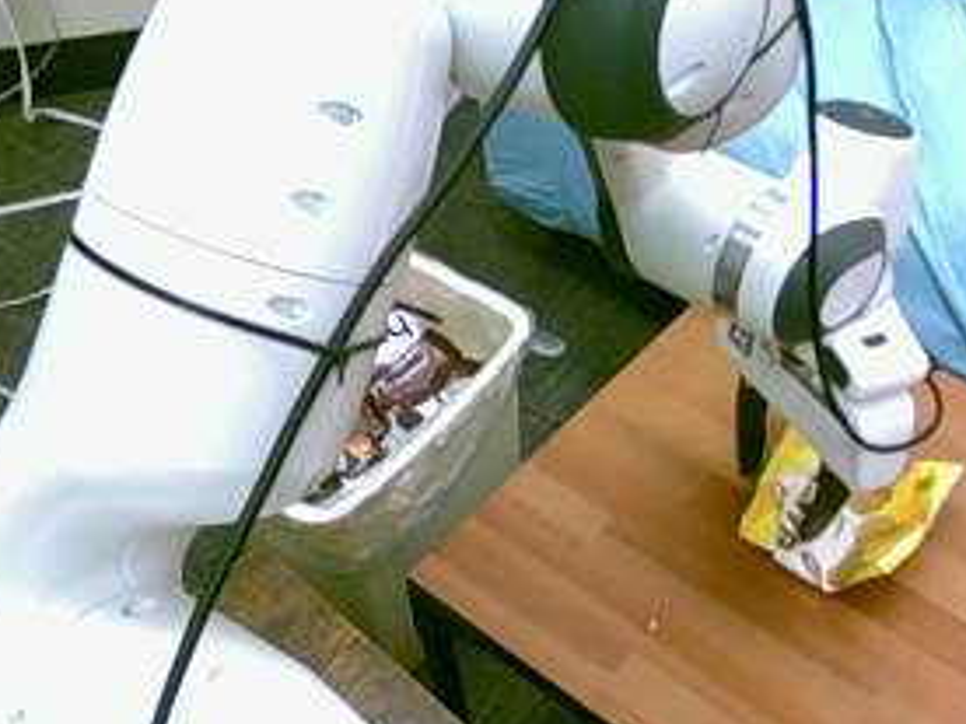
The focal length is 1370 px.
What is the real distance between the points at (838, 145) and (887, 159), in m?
0.03
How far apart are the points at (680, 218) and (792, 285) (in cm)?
8.7
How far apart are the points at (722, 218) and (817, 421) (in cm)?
21.1
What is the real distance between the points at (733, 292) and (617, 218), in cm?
9.0
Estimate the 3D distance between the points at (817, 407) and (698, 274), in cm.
18.0
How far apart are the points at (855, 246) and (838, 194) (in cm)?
3.7
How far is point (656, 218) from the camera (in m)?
0.87
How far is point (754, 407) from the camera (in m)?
1.09
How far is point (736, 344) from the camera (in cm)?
108.0
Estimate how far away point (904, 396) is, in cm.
95.0
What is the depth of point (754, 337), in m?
1.05
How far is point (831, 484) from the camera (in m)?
1.01
